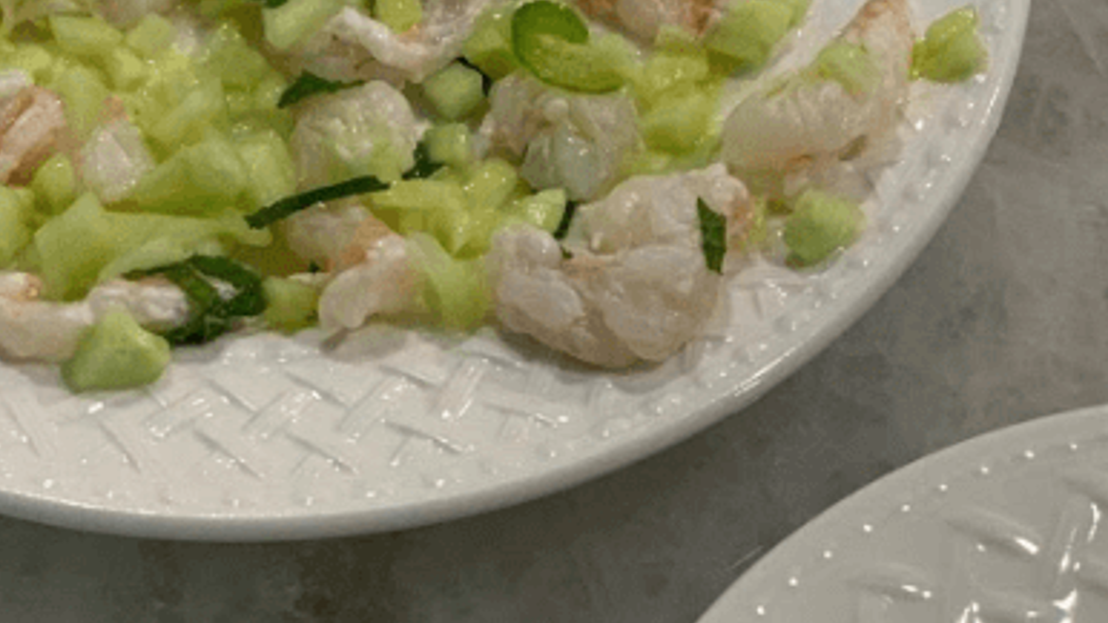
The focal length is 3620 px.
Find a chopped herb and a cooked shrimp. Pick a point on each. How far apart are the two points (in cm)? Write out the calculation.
Chopped herb: at (314, 196), depth ≈ 66.9 cm
Cooked shrimp: at (621, 271), depth ≈ 64.2 cm
Difference in the image plane ≈ 5.6 cm
Depth difference = 66.9 - 64.2 = 2.7 cm
Distance = sqrt(difference in the image plane^2 + depth difference^2) = sqrt(5.6^2 + 2.7^2) = 6.2 cm
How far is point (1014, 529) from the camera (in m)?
0.623
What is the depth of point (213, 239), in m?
0.674
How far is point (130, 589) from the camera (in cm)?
67.0
